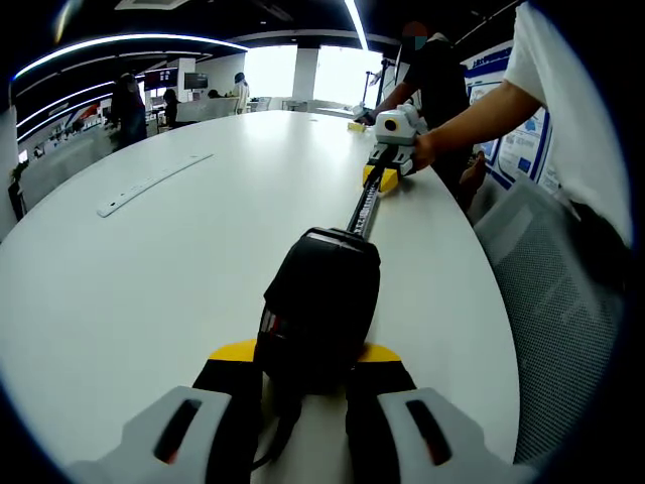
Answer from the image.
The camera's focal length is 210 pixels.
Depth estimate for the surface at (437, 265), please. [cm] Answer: roughly 22.0 cm
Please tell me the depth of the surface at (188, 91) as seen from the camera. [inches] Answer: roughly 98.8 in
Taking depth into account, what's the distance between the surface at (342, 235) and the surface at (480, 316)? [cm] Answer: roughly 19.3 cm
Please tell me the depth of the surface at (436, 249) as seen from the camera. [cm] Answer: roughly 24.5 cm
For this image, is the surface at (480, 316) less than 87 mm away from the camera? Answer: no
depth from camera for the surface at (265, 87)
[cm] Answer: roughly 448.3 cm
